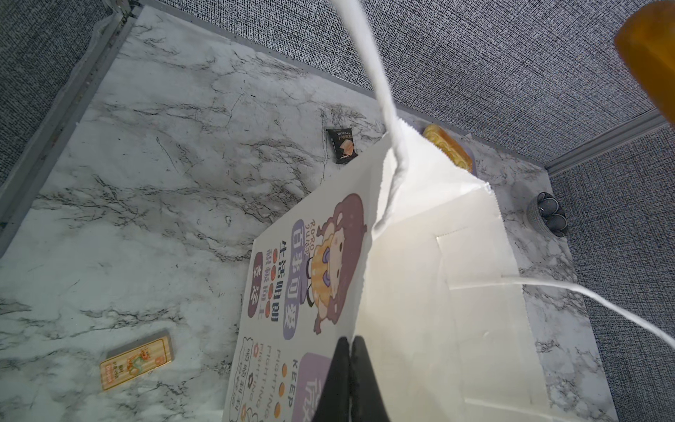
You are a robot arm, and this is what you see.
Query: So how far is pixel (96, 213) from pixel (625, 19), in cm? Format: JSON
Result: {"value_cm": 92.4}
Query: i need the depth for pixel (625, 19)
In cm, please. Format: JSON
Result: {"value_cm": 44.5}
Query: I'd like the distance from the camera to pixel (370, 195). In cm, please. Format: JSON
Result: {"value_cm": 11.2}
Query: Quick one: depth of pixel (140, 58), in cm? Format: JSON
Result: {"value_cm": 37.8}
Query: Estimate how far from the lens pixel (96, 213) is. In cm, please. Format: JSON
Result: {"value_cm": 29.4}
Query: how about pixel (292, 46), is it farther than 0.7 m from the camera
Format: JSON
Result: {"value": false}
